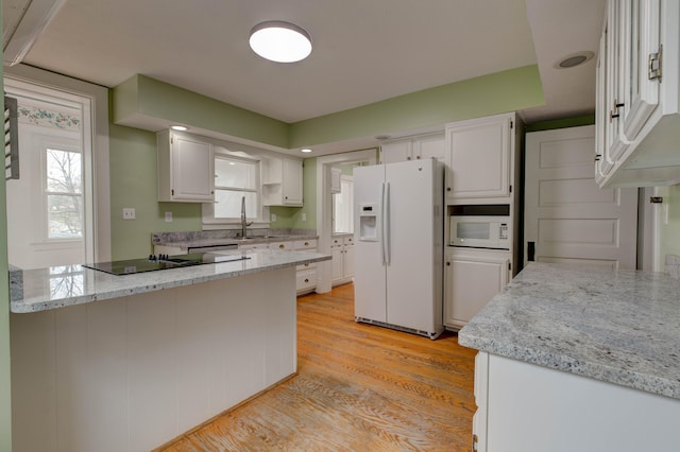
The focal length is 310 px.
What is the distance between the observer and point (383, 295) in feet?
11.0

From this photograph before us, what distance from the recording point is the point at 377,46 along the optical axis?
2.40 meters

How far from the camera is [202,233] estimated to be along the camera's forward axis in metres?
3.89

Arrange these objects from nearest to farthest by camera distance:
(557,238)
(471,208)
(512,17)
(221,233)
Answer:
(512,17), (557,238), (471,208), (221,233)

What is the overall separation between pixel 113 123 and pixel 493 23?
136 inches

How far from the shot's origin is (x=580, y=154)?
108 inches

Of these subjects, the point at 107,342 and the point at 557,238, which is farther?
the point at 557,238

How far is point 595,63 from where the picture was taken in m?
1.95

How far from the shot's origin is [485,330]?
0.85m

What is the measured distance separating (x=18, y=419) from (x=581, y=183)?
384 cm

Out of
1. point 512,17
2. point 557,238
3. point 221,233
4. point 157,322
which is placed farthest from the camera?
point 221,233

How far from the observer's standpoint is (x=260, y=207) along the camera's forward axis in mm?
4711

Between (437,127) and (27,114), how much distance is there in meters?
4.77

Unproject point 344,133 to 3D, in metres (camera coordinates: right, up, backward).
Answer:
(0.06, 1.13, -3.83)

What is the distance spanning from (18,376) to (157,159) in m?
2.72

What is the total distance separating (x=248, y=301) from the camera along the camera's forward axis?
200 cm

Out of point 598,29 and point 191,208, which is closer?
point 598,29

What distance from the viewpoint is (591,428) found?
68cm

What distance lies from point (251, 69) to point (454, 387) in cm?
302

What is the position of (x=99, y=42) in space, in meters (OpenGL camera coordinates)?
(-1.78, 1.36, -2.32)

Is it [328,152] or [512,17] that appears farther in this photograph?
[328,152]

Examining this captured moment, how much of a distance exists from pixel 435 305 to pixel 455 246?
0.63m

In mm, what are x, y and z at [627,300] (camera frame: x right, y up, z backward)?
(1081, -282, -1182)
